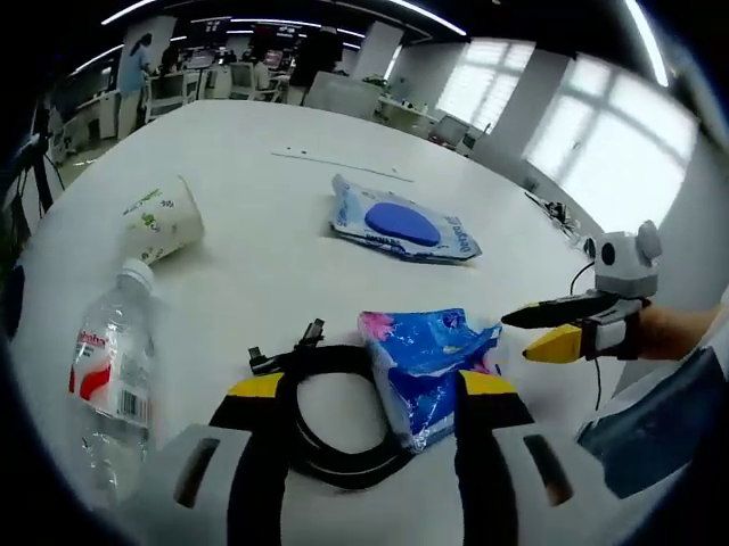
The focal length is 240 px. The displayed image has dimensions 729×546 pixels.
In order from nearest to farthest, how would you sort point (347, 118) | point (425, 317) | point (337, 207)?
point (425, 317) → point (337, 207) → point (347, 118)

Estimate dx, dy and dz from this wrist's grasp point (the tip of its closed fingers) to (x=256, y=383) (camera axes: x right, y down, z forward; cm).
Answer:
(-5.0, 0.1, -3.3)

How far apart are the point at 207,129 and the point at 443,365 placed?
644 mm

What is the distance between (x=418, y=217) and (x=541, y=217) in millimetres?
888

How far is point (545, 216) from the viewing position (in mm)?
946

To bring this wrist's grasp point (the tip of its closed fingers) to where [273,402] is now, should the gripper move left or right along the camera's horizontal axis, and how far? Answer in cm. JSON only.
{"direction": "left", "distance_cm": 3.7}

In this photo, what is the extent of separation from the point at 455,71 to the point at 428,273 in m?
4.789

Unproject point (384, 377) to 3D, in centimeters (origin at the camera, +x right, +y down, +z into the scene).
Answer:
(0.8, 6.6, 13.8)

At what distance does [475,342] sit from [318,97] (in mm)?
1610

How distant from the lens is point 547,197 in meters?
1.903

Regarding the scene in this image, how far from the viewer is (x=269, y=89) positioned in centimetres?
189.7

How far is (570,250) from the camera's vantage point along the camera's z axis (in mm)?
740

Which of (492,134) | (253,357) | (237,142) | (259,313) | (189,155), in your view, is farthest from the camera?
(492,134)

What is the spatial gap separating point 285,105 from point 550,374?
43.44 inches

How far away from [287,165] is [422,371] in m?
0.367

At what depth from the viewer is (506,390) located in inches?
3.31

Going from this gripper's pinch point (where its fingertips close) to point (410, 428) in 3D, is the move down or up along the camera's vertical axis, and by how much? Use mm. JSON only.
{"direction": "down", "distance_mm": 48}

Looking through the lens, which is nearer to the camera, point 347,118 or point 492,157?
point 347,118

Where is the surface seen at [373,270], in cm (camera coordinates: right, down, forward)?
(0.1, 0.0, 25.2)

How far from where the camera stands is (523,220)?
2.171 feet

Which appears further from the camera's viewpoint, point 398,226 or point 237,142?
point 237,142

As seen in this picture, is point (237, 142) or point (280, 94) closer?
point (237, 142)

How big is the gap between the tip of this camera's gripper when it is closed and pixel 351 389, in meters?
0.049

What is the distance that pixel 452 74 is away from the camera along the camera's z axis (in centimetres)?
311.6

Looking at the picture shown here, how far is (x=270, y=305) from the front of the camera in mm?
181

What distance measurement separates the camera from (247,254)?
0.683ft

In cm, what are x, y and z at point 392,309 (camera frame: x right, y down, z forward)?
(1.9, 3.8, 22.3)
